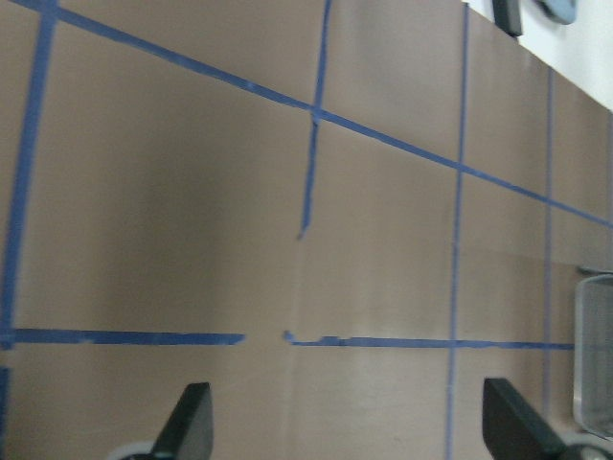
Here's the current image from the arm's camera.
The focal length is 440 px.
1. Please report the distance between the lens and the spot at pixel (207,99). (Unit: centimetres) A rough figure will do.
40 centimetres.
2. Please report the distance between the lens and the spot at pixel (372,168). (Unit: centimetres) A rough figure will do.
51 centimetres.
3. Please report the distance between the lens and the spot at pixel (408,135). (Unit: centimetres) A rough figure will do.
55 centimetres.
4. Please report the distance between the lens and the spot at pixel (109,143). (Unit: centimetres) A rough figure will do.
35 centimetres.
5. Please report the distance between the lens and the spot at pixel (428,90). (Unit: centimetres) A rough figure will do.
57 centimetres.
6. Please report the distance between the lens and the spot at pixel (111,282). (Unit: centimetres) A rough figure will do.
35 centimetres.
